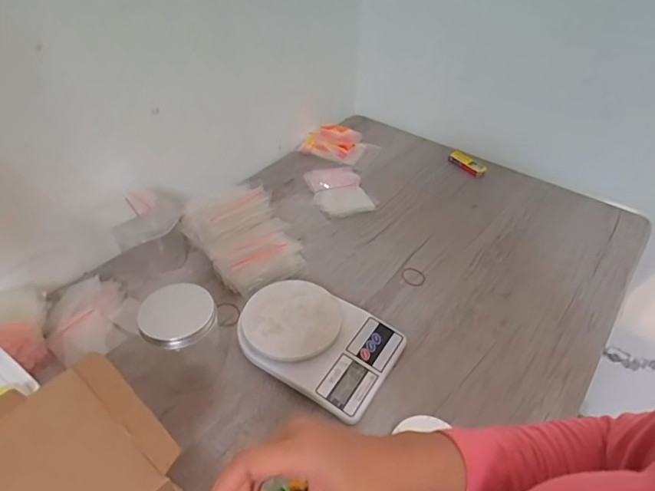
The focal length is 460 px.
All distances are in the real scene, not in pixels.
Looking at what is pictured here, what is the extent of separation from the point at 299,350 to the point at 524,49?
0.481m

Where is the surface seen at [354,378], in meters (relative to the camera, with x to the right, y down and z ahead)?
(0.035, 0.172, 0.589)

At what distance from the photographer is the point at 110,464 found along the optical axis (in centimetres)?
45.3

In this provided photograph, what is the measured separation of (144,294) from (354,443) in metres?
0.519

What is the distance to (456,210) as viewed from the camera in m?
0.903

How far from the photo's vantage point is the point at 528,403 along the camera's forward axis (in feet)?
1.959

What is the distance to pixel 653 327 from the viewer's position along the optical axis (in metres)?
1.070

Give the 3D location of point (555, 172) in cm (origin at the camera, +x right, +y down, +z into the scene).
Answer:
(48.3, -15.5, 96.3)

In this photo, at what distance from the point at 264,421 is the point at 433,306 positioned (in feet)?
1.030

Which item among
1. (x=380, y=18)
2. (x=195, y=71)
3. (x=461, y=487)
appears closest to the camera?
(x=461, y=487)

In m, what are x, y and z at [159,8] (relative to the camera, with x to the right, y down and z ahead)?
(-0.287, -0.405, 0.777)

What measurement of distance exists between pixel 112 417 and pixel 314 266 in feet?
1.218

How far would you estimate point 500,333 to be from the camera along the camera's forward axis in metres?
0.678

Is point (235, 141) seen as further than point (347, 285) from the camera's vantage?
Yes

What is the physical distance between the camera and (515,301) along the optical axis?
727 mm

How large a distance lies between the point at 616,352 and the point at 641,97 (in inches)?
30.21

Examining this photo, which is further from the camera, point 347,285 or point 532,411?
point 347,285

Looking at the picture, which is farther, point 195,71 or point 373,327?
point 195,71

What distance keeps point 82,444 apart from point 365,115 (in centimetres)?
92.6

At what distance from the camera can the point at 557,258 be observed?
82.2cm

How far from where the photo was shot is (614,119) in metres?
0.735

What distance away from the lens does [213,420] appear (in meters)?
0.559

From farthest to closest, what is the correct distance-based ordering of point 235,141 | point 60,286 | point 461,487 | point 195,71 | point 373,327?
1. point 235,141
2. point 195,71
3. point 60,286
4. point 373,327
5. point 461,487
